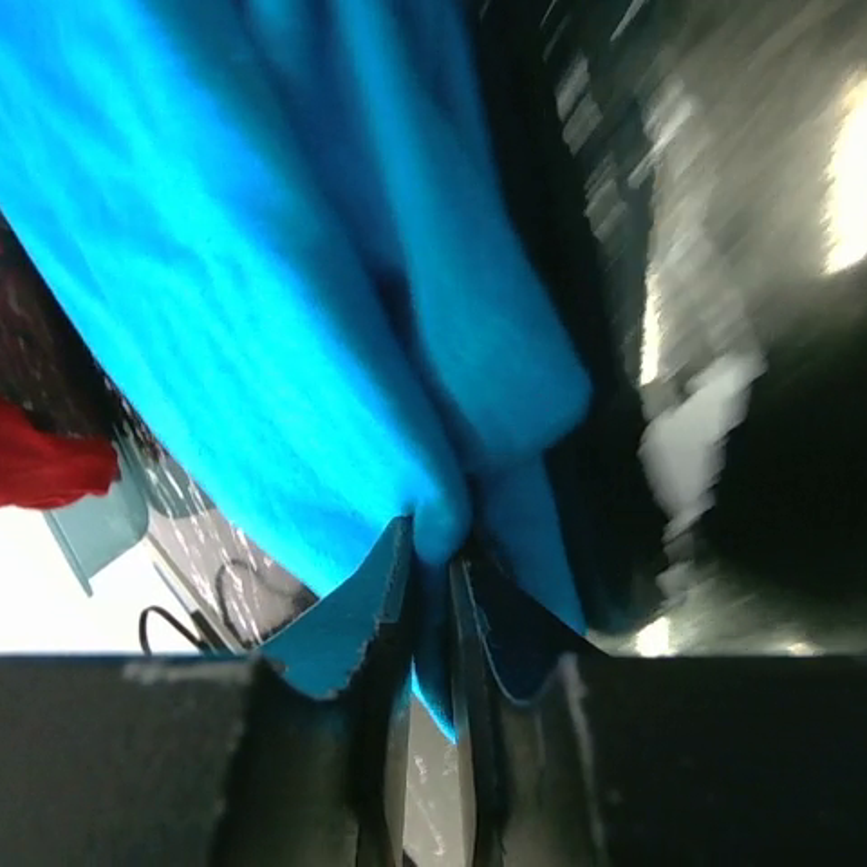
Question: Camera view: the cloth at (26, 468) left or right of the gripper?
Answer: left

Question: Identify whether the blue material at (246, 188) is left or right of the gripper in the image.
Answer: left

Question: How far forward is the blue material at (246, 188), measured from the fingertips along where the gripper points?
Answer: ~3.4 centimeters

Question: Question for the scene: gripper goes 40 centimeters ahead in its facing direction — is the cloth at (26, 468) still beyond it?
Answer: no

